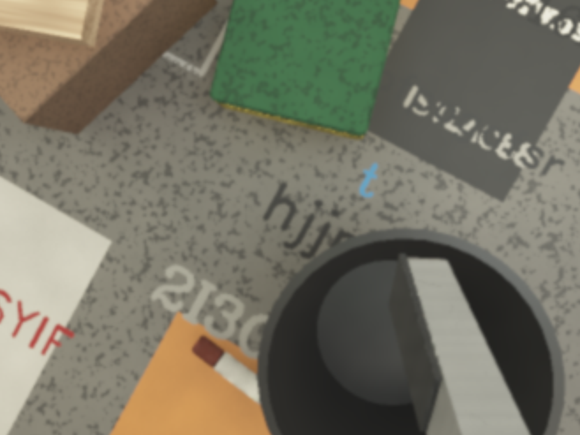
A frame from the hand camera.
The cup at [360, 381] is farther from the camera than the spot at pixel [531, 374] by 2.5 inches.
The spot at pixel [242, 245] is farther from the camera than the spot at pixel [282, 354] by 2.4 inches.
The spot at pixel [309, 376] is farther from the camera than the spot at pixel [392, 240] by 2.0 inches.
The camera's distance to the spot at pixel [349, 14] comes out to 11.4 inches.
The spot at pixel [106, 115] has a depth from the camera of 12.9 inches.
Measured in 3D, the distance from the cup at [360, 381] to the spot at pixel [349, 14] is 5.4 inches.
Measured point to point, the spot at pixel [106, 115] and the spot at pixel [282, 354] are 5.0 inches apart.
